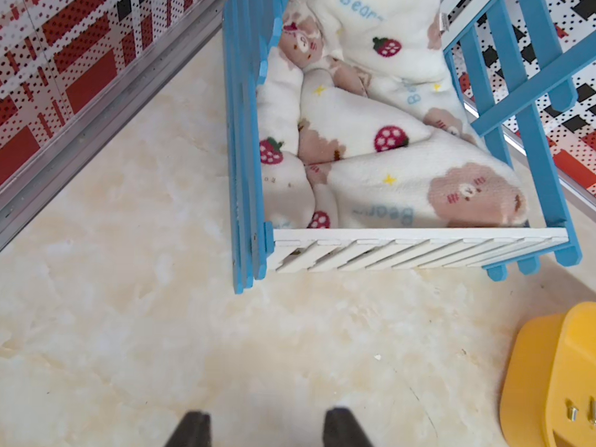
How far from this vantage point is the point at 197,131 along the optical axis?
1.212ft

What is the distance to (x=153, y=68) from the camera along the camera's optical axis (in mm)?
420

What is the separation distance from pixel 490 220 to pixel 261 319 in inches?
8.46

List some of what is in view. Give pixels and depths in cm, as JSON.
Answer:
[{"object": "box", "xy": [531, 382], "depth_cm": 36.7}]

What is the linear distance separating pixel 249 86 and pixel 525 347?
14.19 inches

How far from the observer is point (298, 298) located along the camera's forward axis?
357 millimetres

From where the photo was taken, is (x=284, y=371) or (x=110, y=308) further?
(x=284, y=371)

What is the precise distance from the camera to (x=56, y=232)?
0.30 metres

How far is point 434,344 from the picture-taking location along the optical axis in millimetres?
394

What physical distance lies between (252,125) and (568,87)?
28.9 centimetres

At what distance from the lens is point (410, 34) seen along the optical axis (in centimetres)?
39.9

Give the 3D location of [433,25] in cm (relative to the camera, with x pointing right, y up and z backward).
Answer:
(13.9, 19.3, -40.1)

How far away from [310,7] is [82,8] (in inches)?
8.19

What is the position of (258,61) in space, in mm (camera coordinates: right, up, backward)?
(-29, 106, -258)

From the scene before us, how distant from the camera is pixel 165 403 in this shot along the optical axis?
0.965 ft

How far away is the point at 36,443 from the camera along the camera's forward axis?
10.12 inches

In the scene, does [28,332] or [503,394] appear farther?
[503,394]

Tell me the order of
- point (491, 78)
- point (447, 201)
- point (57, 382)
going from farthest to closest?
point (491, 78)
point (447, 201)
point (57, 382)
